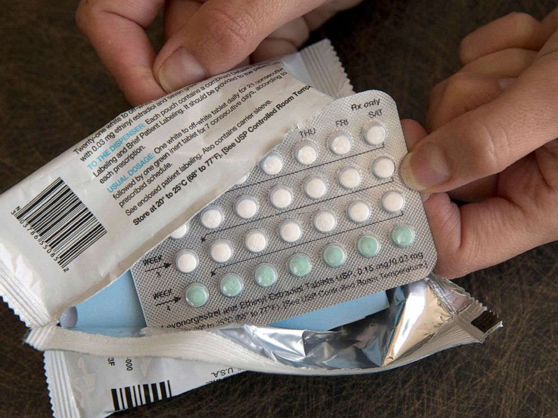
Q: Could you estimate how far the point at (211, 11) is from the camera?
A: Looks like 16.5 cm.
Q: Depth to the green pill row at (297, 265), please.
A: The green pill row at (297, 265) sits about 16.6 cm away.
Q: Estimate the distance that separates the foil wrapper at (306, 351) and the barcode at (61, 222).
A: Approximately 7.5 cm.
